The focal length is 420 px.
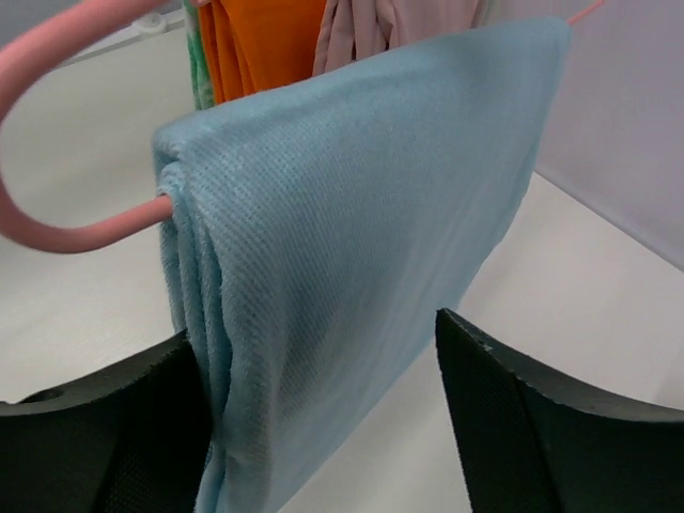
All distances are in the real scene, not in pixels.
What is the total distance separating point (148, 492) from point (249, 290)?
0.046 m

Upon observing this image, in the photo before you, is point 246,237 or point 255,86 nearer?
point 246,237

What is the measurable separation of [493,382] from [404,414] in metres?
0.324

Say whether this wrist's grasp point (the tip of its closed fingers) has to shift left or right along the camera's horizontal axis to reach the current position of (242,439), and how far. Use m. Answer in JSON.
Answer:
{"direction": "left", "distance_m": 0.022}

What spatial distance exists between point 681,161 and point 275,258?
59.0 cm

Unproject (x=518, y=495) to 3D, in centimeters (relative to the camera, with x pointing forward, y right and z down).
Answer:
(8.2, 3.5, 4.6)

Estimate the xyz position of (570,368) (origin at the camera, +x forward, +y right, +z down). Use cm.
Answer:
(43.8, 24.1, 11.4)

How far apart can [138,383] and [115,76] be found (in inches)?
26.96

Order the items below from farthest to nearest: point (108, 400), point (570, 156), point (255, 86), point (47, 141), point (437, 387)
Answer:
point (570, 156) → point (47, 141) → point (437, 387) → point (255, 86) → point (108, 400)

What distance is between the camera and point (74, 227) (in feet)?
1.538

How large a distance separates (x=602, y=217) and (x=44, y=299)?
68.0 centimetres

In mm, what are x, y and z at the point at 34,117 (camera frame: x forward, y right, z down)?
(557, -414, -193)

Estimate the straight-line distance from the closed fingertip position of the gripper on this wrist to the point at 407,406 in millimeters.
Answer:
285

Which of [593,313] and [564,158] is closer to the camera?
[593,313]

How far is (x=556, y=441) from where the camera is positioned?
67 millimetres

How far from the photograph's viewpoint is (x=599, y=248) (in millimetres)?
536

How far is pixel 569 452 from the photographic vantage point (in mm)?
63

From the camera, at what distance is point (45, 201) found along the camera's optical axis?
0.484m

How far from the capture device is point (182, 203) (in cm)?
8.1

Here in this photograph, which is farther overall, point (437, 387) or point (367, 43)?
point (437, 387)

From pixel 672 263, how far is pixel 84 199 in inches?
29.58

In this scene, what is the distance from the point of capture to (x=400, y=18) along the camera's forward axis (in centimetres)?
34.6

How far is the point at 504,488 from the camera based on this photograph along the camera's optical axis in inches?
3.46

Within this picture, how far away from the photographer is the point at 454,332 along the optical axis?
126 millimetres

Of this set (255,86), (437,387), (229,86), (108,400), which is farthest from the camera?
(437,387)

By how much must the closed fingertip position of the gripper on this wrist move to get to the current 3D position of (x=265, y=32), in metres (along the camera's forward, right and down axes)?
(0.181, -0.057, -0.201)

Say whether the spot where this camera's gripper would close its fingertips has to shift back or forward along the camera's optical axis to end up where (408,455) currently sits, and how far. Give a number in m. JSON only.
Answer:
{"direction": "forward", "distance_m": 0.226}
